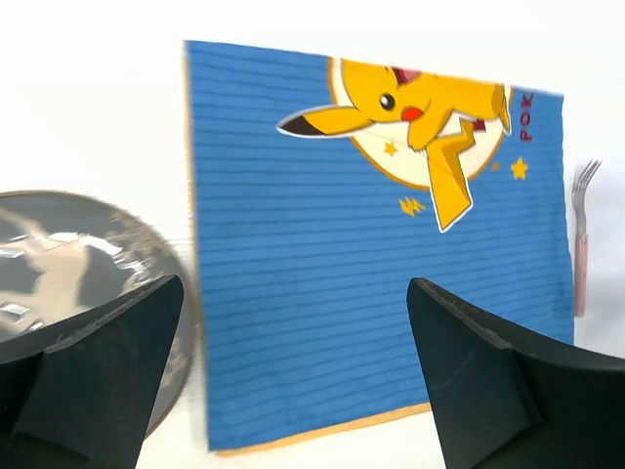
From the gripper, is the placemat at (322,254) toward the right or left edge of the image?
Right.
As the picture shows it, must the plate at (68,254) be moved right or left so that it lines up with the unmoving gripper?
Right.
